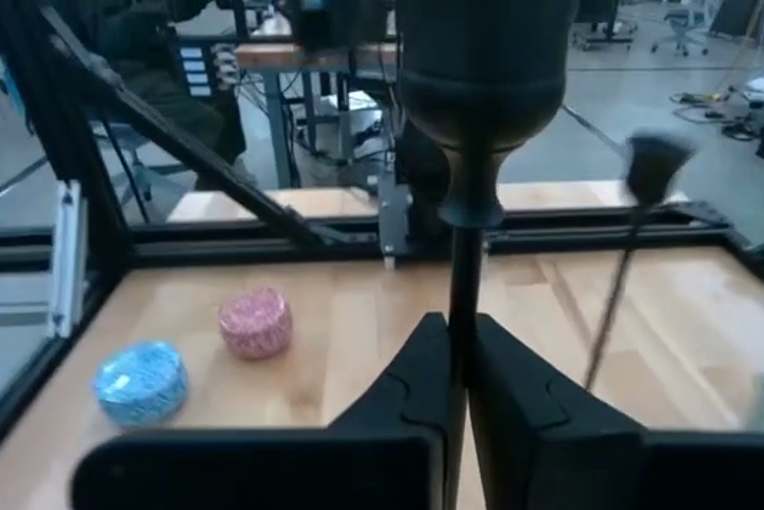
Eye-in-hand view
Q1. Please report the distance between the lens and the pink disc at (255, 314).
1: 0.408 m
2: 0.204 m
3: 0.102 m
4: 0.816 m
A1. 1

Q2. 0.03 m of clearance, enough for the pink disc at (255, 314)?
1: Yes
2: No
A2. 2

